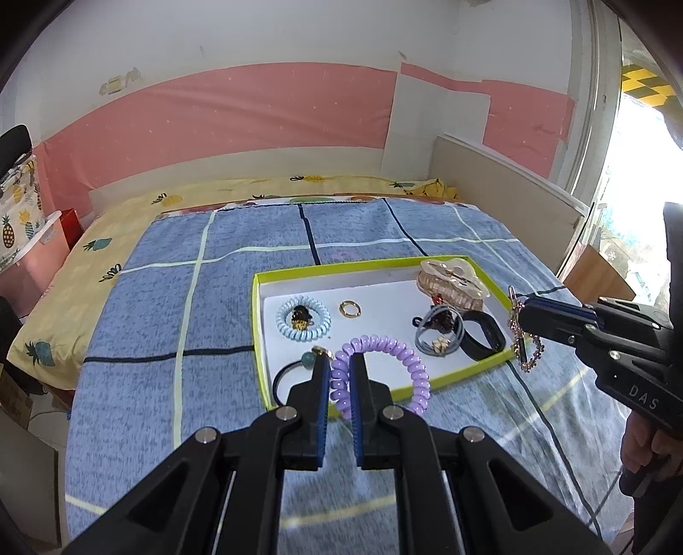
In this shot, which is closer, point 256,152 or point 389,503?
point 389,503

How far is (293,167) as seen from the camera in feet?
4.052

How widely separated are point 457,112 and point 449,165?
33.2 cm

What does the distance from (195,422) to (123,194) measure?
59.60 inches

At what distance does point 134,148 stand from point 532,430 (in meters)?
1.671

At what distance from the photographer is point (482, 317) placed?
0.266 m

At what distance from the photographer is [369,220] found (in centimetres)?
43.2

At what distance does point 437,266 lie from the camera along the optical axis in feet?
0.985

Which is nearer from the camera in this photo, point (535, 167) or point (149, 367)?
point (149, 367)

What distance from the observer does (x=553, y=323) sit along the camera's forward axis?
11.2 centimetres

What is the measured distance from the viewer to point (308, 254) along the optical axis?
348 millimetres

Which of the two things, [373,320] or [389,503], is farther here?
[373,320]

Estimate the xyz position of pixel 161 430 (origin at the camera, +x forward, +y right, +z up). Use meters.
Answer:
(0.154, -0.141, -0.110)

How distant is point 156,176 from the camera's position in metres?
1.035

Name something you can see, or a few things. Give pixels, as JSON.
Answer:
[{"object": "pale-blue coil tie", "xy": [303, 318]}]

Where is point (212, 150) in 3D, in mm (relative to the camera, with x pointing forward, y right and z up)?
(1054, -623, 711)

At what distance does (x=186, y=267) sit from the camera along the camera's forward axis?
30.7cm

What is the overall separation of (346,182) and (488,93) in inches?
35.89
